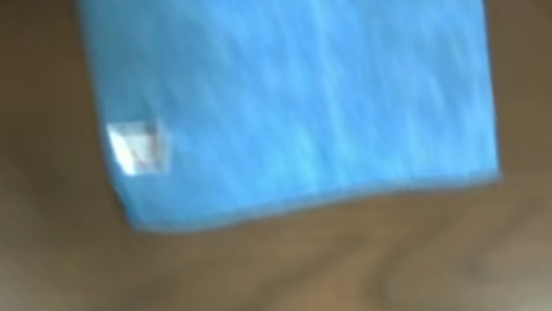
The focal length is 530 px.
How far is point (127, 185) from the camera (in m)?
0.280
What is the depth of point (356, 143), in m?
0.354
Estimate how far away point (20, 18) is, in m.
0.257
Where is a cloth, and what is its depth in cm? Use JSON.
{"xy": [288, 52], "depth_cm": 32.8}
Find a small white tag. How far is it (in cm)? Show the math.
Position in the image: (136, 136)
Endpoints: (114, 150), (167, 146)
Size in the image = √((167 − 114)² + (150 − 146)²) = 53 px
Actual size ≈ 2.8 cm
Distance from the camera = focal length × actual size / size in the image = 530 × 2.8 / 53 = 28.0 cm
